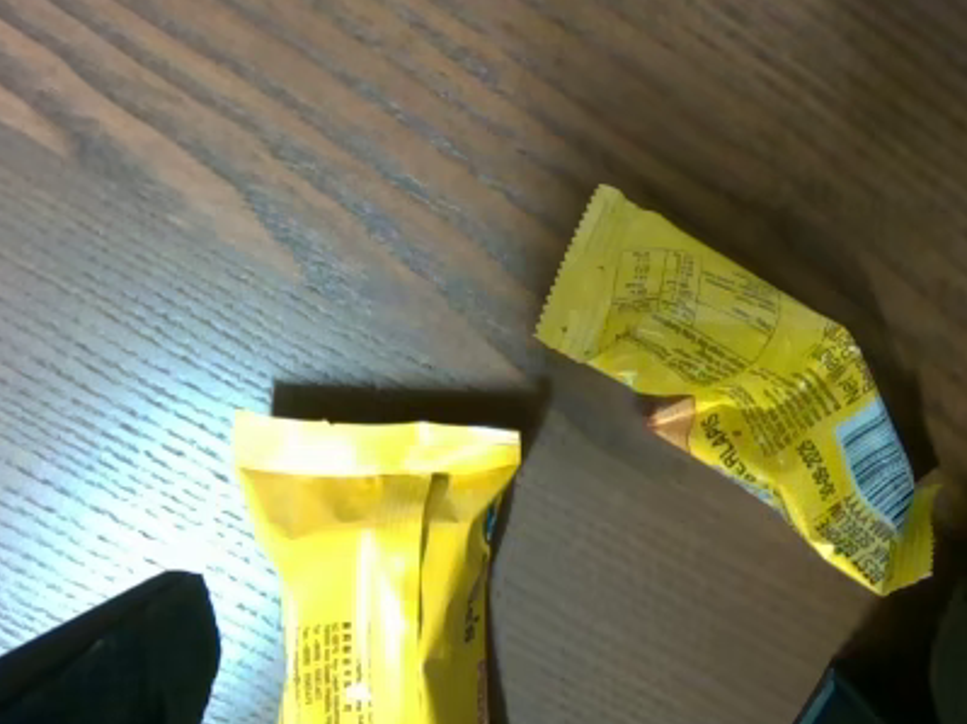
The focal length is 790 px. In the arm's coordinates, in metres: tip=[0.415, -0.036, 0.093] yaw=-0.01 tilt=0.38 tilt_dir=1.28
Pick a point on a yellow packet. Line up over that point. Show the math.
Yellow packet: at (665, 315)
Spot straight below the gripper: (524, 452)
Error right in the picture ≈ 0.027 m
Error up in the picture ≈ 0.033 m
Picture right, in the arm's axes = (cos(yaw), sin(yaw)) = (cos(-0.01), sin(-0.01)) = (1.000, -0.010)
Picture up, in the arm's axes = (-sin(yaw), cos(yaw)) = (0.010, 1.000)
Move = error right × picture right + error up × picture up = 0.027 × (1.000, -0.010) + 0.033 × (0.010, 1.000) = (0.027, 0.033) m
New position = tip + move = (0.415, -0.036) + (0.027, 0.033) = (0.442, -0.003) m
Length of the move = √(0.027² + 0.033²) = 0.043 m
Lined up to begin with (within 0.02 m)? 0.043 ≥ 0.02, so no
